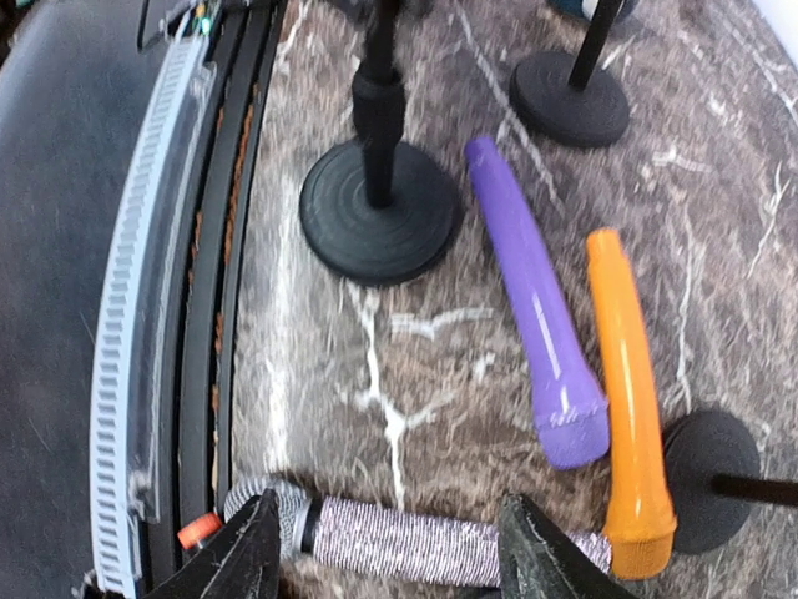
Could you tell me the side and height adjustment to line the gripper up with the orange microphone at (641, 518)? In mm, please. No need to be exact. Answer: 152 right; 118 down
Does reaching the purple microphone at (569, 404) mean moving the hand left or right? Answer: right
The purple microphone at (569, 404) — how far ahead of the fingertips along the approach axis? In mm, please. No need to be exact. Digits only. Answer: 115
would 30 mm of forward travel leave the gripper short of the orange microphone at (641, 518)
Write 1 for yes and 0 for no. Answer: 1
